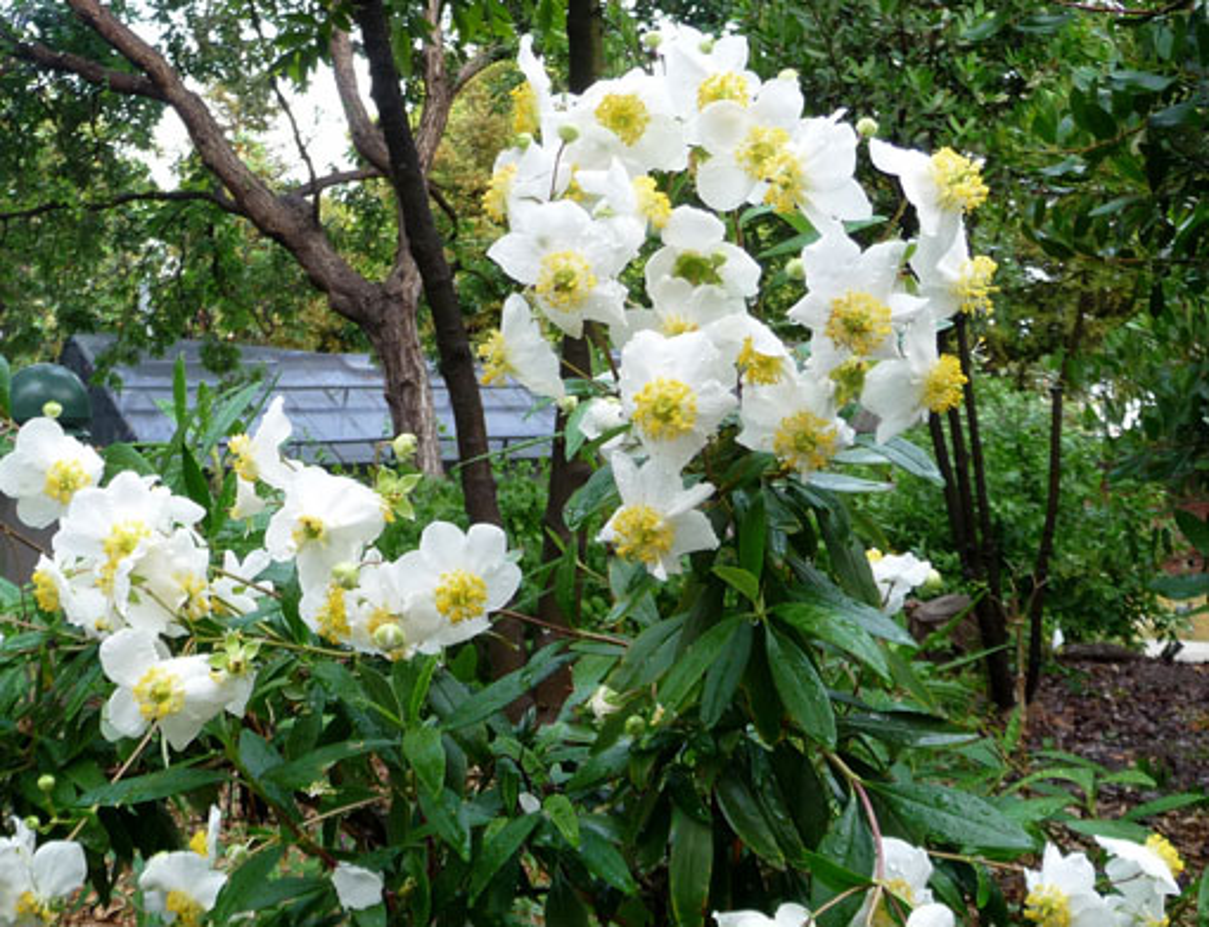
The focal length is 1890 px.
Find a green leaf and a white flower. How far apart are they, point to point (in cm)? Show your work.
Green leaf: at (954, 816), depth ≈ 79.9 cm
White flower: at (565, 264), depth ≈ 75.5 cm
Difference in the image plane ≈ 28.2 cm
Depth difference = 79.9 − 75.5 = 4.4 cm
Total distance = √(difference in the image plane² + depth difference²) = √(28.2² + 4.4²) = 28.5 cm
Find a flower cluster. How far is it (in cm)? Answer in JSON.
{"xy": [714, 283], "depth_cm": 77.1}
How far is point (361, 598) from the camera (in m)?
0.783
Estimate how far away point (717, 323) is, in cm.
75.4
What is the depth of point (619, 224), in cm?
76.3
